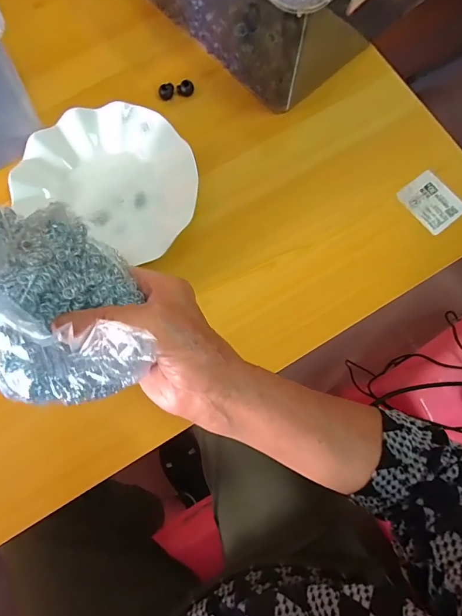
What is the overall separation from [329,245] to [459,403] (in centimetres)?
32.0

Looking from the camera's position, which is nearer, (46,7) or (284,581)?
(284,581)

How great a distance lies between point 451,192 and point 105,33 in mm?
446

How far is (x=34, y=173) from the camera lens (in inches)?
16.10

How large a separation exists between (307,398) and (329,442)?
0.032 m

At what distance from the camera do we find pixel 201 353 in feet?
0.762

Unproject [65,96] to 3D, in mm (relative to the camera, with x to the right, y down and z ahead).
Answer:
(-198, -254, 472)

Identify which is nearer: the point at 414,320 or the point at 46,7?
the point at 46,7

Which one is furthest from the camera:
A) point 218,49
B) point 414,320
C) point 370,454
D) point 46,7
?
point 414,320

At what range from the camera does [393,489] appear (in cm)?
27.0

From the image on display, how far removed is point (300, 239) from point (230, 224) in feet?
0.246

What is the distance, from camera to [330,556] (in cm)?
41.3

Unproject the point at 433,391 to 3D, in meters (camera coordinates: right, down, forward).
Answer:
(0.282, 0.116, 0.549)

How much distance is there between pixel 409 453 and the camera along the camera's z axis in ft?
0.902

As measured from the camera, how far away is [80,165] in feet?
1.385

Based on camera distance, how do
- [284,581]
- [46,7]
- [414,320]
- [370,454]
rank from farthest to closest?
[414,320] → [46,7] → [284,581] → [370,454]

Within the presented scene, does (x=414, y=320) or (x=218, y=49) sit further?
(x=414, y=320)

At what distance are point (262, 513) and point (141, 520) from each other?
0.697ft

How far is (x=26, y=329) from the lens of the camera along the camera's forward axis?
8.77 inches

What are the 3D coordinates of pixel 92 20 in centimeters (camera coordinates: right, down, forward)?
(-16.9, -35.1, 48.2)

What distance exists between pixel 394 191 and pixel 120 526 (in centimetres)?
53.5

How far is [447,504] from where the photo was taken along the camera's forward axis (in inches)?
9.93

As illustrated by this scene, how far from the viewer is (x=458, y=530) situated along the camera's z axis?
0.234 metres
